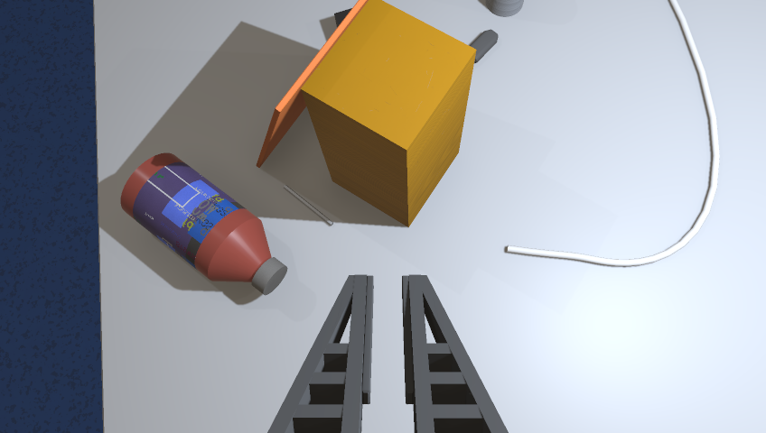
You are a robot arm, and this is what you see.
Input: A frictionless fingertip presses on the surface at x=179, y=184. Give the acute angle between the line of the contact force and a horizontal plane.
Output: 67°
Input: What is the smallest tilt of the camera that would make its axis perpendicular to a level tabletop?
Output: 18°
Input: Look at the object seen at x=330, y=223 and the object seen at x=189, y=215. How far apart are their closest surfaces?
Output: 5cm
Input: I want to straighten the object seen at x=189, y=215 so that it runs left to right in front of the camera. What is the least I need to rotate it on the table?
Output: 37°
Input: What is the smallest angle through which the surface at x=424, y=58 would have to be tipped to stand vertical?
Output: 90°
